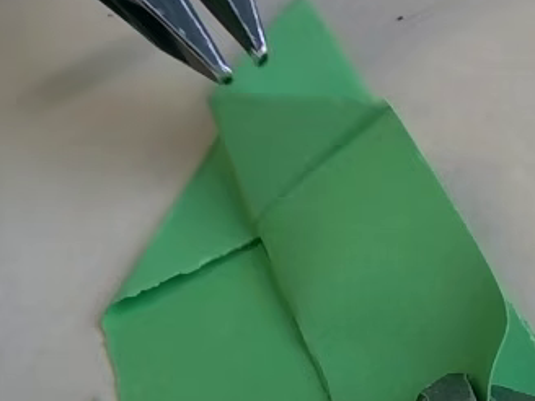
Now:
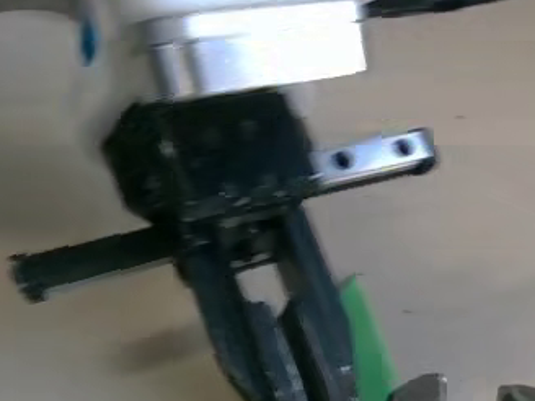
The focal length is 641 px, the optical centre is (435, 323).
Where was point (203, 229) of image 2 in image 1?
out of view
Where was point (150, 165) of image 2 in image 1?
out of view
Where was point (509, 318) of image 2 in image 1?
out of view
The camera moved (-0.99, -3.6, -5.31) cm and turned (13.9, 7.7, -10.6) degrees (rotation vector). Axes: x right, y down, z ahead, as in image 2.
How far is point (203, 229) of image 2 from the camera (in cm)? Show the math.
Same point in image 1: out of view, so can't triangulate
Estimated depth ≈ 17.1 cm
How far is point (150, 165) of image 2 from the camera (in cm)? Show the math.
Same point in image 1: out of view, so can't triangulate
Estimated depth ≈ 16.0 cm
